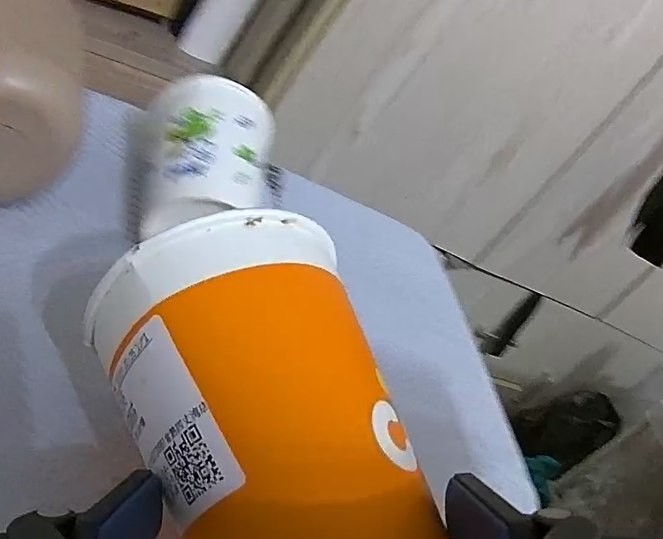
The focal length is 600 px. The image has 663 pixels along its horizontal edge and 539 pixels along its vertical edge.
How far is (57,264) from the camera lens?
9.45 inches

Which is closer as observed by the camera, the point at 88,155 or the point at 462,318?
the point at 88,155

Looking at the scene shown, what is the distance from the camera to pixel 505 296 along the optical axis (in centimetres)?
94.1

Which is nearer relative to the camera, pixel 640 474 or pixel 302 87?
pixel 302 87

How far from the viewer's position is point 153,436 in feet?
0.450

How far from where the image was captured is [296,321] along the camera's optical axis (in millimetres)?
145

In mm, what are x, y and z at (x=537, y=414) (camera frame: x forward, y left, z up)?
(1229, -453, -305)

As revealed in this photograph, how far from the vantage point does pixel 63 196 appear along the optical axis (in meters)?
0.271

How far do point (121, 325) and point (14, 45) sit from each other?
0.145 meters

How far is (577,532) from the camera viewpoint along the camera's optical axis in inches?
3.43

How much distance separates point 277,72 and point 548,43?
30.8 centimetres

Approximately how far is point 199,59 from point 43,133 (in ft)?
1.697

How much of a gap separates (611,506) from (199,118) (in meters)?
0.974

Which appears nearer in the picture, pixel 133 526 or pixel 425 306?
pixel 133 526

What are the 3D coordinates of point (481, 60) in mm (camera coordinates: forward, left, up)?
(632, -168, 237)

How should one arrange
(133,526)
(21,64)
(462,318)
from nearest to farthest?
(133,526) < (21,64) < (462,318)

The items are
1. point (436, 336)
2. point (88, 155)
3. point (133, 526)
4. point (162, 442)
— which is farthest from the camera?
point (436, 336)

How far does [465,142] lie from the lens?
2.328ft

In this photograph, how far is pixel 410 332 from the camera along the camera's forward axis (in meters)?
0.373

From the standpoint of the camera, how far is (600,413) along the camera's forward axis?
1.218 metres

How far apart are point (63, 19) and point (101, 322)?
0.183 metres

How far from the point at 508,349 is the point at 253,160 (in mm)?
868

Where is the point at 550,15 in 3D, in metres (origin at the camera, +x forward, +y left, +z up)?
(0.601, -0.245, 0.289)
